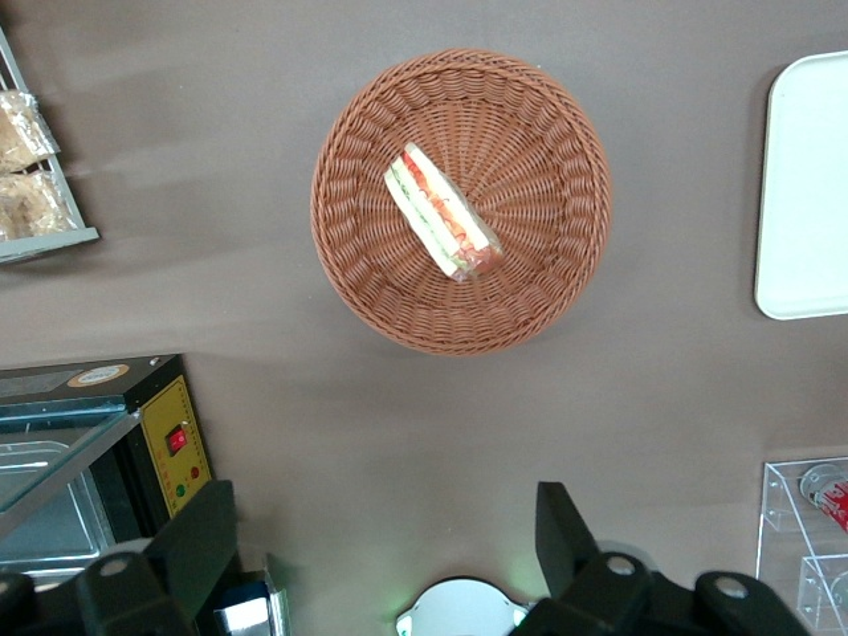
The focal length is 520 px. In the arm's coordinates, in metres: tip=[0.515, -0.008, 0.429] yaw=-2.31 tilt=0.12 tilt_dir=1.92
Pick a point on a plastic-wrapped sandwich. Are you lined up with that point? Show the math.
Plastic-wrapped sandwich: pixel (464, 245)
Spot straight below the gripper: (435, 270)
Gap right in the picture ≈ 0.030 m
Gap up in the picture ≈ 0.040 m
Picture right, in the arm's axes = (cos(yaw), sin(yaw)) = (cos(-2.31), sin(-2.31)) = (-0.674, -0.739)
Picture up, in the arm's axes = (-sin(yaw), cos(yaw)) = (0.739, -0.674)
Move = gap right * picture right + gap up * picture up = 0.030 * (-0.674, -0.739) + 0.040 * (0.739, -0.674) = (0.009, -0.049) m
Goal = tip + move = (0.515, -0.008) + (0.009, -0.049) = (0.524, -0.057) m
Distance to move = sqrt(0.009^2 + (-0.049)^2) = 0.050 m
Lined up (within 0.02 m)? 0.050 >= 0.02, so no
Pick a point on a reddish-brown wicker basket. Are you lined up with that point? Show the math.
Reddish-brown wicker basket: pixel (501, 129)
Spot straight below the gripper: (435, 270)
Gap right in the picture ≈ 0.069 m
Gap up in the picture ≈ 0.143 m
Picture right, in the arm's axes = (cos(yaw), sin(yaw)) = (cos(-2.31), sin(-2.31)) = (-0.674, -0.739)
Picture up, in the arm's axes = (-sin(yaw), cos(yaw)) = (0.739, -0.674)
Move = gap right * picture right + gap up * picture up = 0.069 * (-0.674, -0.739) + 0.143 * (0.739, -0.674) = (0.059, -0.147) m
Goal = tip + move = (0.515, -0.008) + (0.059, -0.147) = (0.574, -0.155) m
Distance to move = sqrt(0.059^2 + (-0.147)^2) = 0.158 m
Lined up (within 0.02 m)? 0.158 >= 0.02, so no
